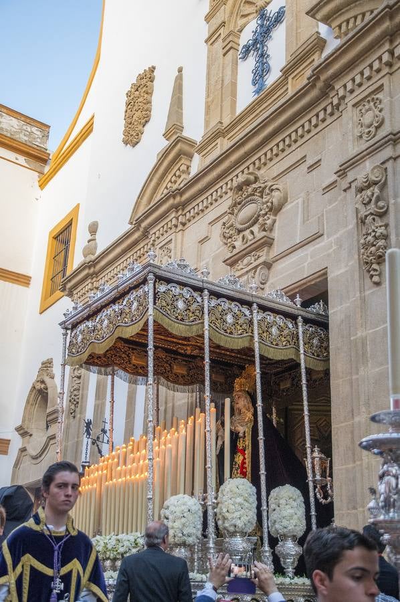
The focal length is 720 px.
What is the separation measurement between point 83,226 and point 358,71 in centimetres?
875

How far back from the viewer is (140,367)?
8562mm

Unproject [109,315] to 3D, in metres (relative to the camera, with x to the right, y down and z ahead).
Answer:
(-0.95, 0.15, 7.59)

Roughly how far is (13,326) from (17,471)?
3.53 m

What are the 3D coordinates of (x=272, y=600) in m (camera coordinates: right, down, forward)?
(0.28, 1.14, 2.75)

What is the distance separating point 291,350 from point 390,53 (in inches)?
125

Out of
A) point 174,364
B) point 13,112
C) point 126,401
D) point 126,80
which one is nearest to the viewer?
point 174,364

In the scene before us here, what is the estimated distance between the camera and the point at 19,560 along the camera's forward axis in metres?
3.51

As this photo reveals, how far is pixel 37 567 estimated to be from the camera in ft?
11.6

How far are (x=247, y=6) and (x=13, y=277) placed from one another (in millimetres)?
9454

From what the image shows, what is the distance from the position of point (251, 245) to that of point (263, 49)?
318 cm

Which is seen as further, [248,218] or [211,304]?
[248,218]

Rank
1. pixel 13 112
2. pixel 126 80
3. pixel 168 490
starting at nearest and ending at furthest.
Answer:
pixel 168 490
pixel 126 80
pixel 13 112

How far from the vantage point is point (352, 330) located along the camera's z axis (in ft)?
23.0

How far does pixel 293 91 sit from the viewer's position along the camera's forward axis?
8.91 metres

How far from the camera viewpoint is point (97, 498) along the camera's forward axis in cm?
771

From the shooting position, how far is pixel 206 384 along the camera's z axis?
262 inches

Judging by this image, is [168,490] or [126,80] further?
[126,80]

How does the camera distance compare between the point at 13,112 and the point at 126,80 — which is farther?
the point at 13,112

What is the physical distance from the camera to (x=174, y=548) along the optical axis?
6.31 meters

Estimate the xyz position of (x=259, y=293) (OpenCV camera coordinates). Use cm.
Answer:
(70, -8, 845)

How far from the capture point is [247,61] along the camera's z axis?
1055 cm

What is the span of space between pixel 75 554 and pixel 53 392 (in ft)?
37.2
